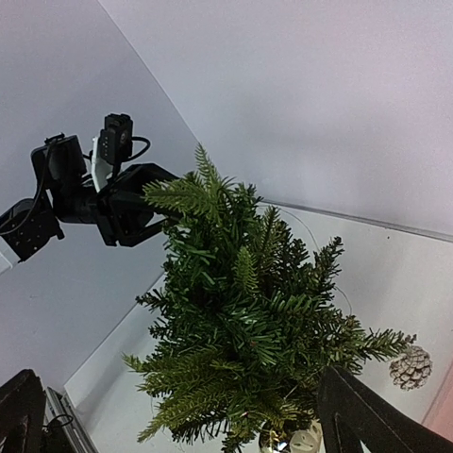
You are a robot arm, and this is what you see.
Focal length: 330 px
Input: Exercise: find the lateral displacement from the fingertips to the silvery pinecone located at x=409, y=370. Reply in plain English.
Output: I need to move sideways to line up with the silvery pinecone located at x=409, y=370, and the move is 20.2 centimeters to the right.
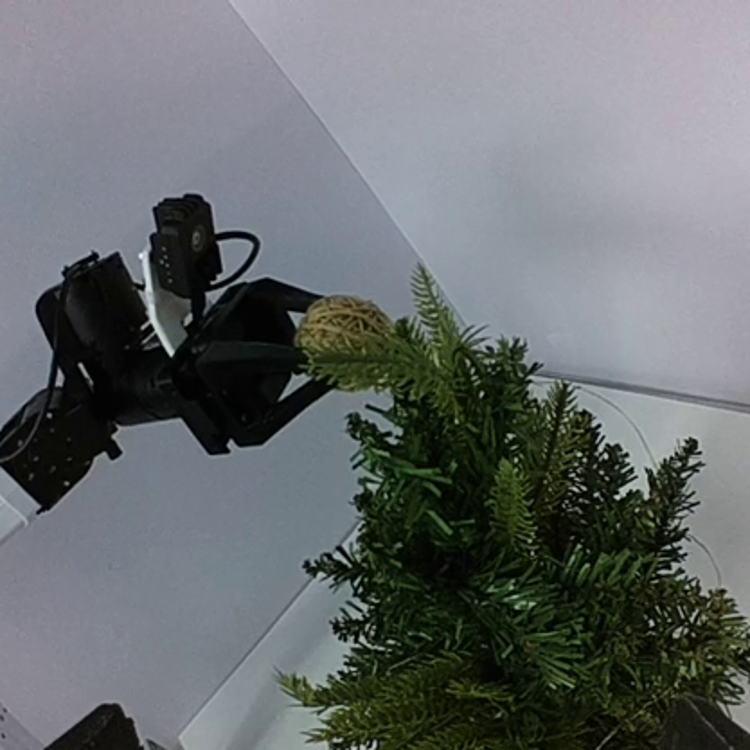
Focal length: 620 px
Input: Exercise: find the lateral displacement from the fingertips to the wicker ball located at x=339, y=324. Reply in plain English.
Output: I need to move sideways to line up with the wicker ball located at x=339, y=324, and the move is 3.1 centimeters to the left.
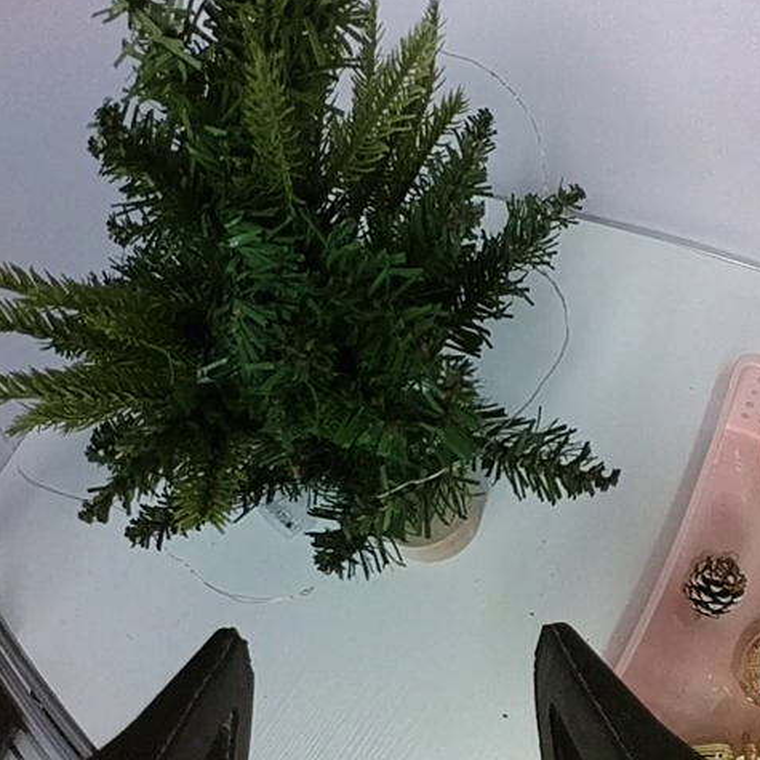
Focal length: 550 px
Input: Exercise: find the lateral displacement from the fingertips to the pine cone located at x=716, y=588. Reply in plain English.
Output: I need to move sideways to line up with the pine cone located at x=716, y=588, and the move is 21.0 centimeters to the right.
